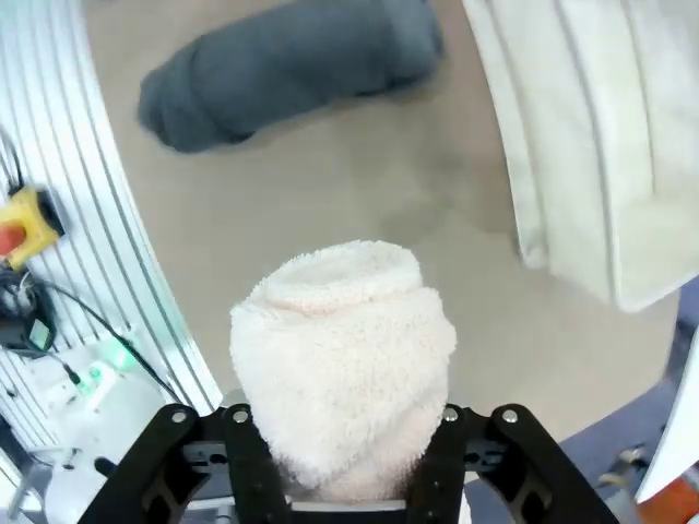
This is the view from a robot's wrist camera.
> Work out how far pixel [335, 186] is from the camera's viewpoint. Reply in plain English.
From the viewpoint of this photo, pixel [335, 186] is 12.1 inches away.
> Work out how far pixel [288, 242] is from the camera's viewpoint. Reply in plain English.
From the viewpoint of this photo, pixel [288, 242] is 12.5 inches away.
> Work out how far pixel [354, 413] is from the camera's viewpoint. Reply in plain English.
From the viewpoint of this photo, pixel [354, 413] is 3.6 inches away.
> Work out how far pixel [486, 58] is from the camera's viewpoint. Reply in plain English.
From the viewpoint of this photo, pixel [486, 58] is 11.2 inches away.
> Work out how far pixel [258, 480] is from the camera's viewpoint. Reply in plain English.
From the viewpoint of this photo, pixel [258, 480] is 3.1 inches away.
